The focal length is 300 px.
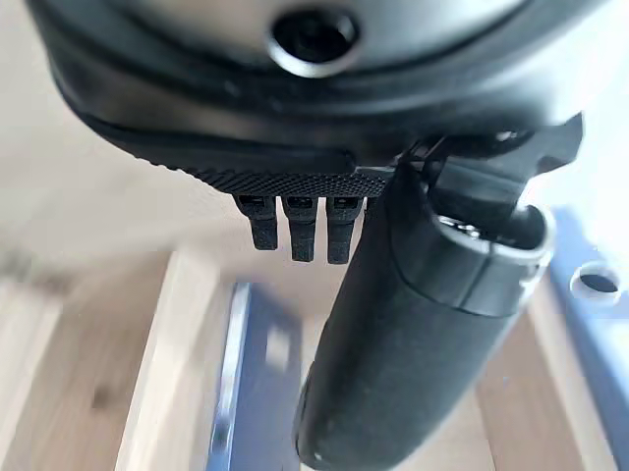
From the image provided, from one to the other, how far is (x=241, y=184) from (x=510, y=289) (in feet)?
0.25

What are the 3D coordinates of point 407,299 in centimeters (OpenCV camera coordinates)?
(1.6, 1.1, 6.0)

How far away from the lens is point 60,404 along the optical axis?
1.724 ft

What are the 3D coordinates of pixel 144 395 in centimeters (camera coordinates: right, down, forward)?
(-19.1, 15.6, 31.1)

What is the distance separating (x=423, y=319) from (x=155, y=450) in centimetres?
38.3

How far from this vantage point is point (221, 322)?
1.391ft

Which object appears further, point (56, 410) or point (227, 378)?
point (56, 410)

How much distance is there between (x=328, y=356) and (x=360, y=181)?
49mm

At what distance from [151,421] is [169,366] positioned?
55mm

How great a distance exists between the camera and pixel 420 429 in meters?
0.08

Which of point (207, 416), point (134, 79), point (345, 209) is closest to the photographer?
point (134, 79)

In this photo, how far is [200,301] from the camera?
394 mm

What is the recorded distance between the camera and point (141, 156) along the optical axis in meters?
0.06

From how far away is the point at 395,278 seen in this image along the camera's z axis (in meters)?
0.06

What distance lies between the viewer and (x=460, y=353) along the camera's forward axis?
0.06 m

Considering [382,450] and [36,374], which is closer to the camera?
[382,450]

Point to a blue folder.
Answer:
(251, 393)

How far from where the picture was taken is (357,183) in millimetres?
85
